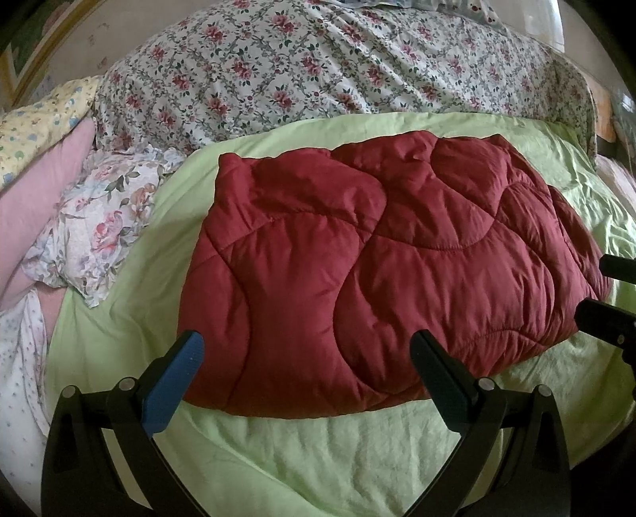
1. Is the separation between the dark red quilted garment at pixel (377, 271) and the camera under 30 cm? Answer yes or no.
yes
2. For this image, determine the depth of the point at (500, 279). Give it in cm. Tell me briefly.
Somewhere near 14.5 cm.
3. I want the one farther from the camera, the point at (297, 150) or the large floral duvet at pixel (318, 67). Tell me briefly.
The large floral duvet at pixel (318, 67), it's more distant.
4. Tell me the distance from the camera to the light green sheet at pixel (318, 449). Give it in cm. Tell me briefly.
17.9 cm.
